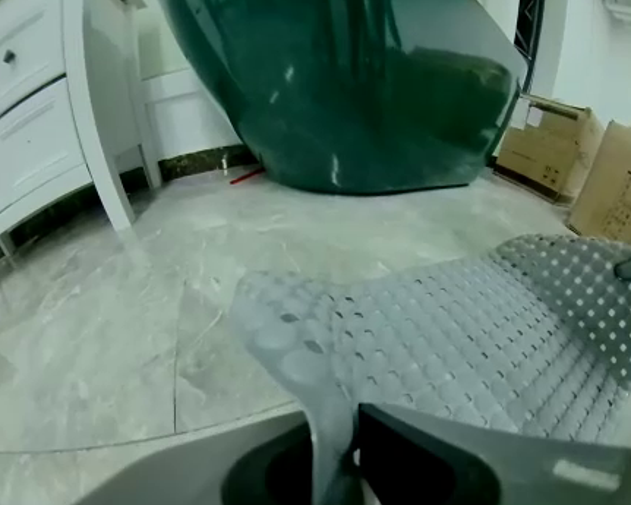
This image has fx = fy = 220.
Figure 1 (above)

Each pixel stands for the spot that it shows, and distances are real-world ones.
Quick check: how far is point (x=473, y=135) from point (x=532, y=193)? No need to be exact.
About 725 mm
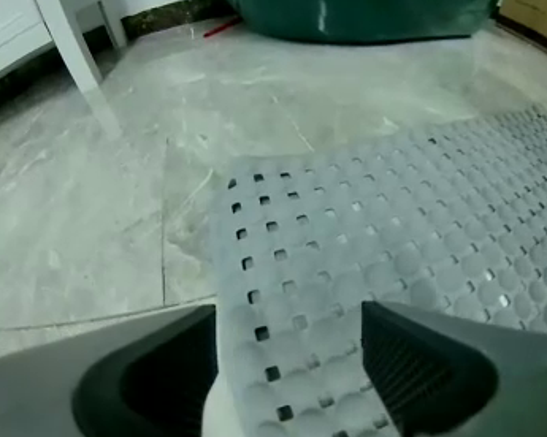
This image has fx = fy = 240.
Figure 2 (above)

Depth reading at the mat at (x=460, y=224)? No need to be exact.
About 194 mm
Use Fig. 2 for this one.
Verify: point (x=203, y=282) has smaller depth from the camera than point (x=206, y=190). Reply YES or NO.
YES
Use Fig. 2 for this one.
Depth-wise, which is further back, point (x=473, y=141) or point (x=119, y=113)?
Point (x=119, y=113)
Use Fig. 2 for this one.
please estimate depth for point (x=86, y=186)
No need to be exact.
About 273 mm
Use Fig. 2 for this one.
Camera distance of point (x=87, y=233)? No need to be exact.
About 232 mm
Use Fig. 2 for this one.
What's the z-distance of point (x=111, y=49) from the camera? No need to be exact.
About 658 mm
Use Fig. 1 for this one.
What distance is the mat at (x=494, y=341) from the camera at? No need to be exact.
About 198 mm
